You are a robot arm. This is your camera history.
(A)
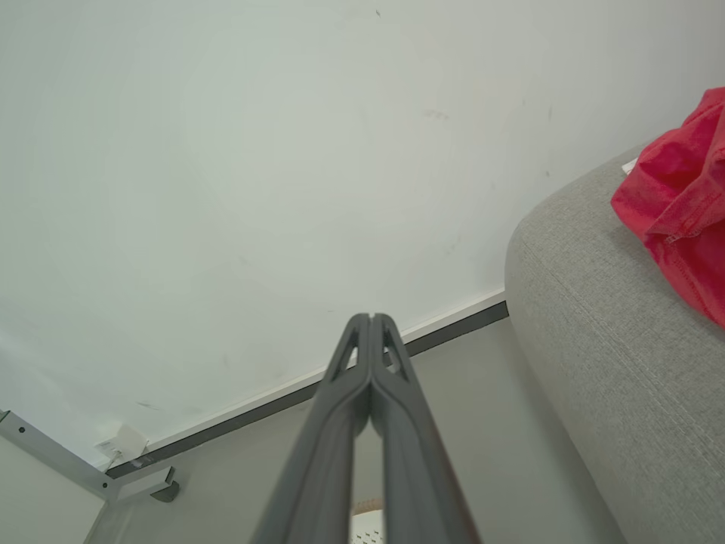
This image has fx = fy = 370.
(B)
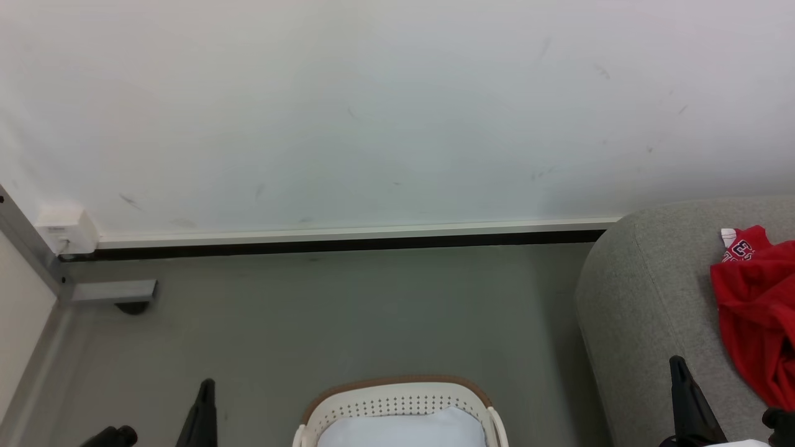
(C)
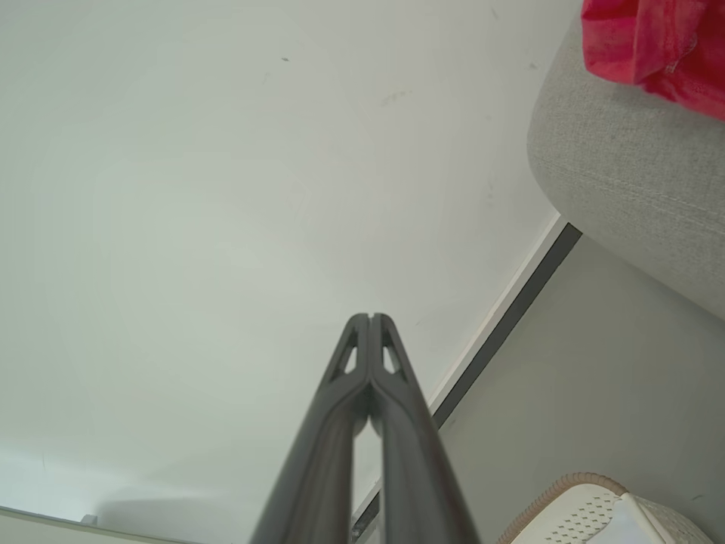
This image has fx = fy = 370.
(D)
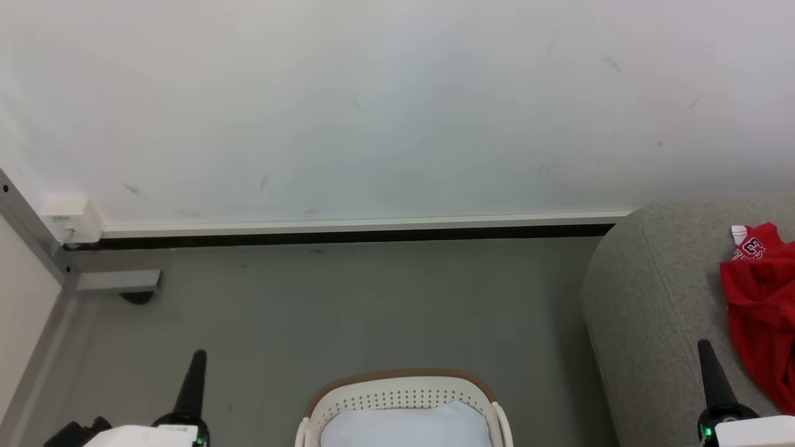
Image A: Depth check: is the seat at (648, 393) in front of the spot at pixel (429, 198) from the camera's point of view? Yes.
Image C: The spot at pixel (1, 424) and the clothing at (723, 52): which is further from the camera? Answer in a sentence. Between the spot at pixel (1, 424) and the clothing at (723, 52), the object deeper in the scene is the spot at pixel (1, 424).
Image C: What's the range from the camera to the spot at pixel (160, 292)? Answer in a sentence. As far as I can tell, the spot at pixel (160, 292) is 0.686 metres from the camera.
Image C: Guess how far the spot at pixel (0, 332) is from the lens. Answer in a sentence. Along the camera's viewing axis, the spot at pixel (0, 332) is 0.699 metres out.
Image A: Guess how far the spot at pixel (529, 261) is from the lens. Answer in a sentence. The z-distance from the camera to the spot at pixel (529, 261) is 0.373 metres.
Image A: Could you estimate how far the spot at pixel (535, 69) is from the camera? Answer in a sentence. The depth of the spot at pixel (535, 69) is 0.559 metres.
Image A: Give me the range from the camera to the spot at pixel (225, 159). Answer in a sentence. In camera coordinates, the spot at pixel (225, 159) has a depth of 0.628 metres.
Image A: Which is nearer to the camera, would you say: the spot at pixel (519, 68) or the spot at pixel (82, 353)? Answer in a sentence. Out of the spot at pixel (519, 68) and the spot at pixel (82, 353), closest to the camera is the spot at pixel (519, 68).
